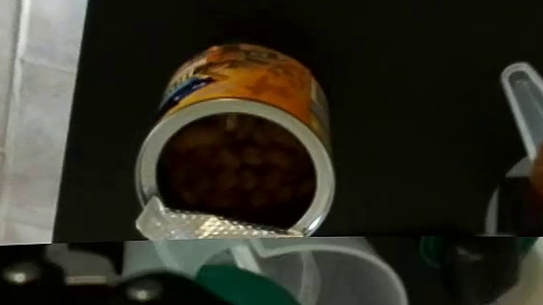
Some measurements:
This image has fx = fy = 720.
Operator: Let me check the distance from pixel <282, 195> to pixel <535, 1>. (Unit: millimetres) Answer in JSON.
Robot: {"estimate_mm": 161}
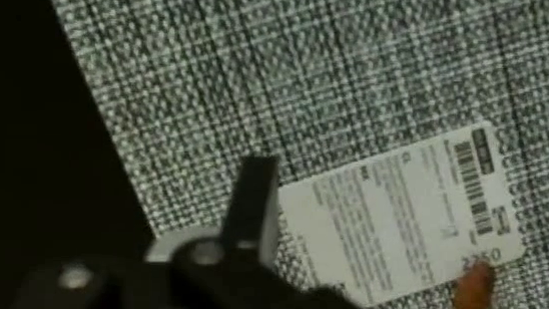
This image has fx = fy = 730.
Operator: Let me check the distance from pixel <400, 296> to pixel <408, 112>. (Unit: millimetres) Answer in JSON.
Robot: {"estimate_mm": 57}
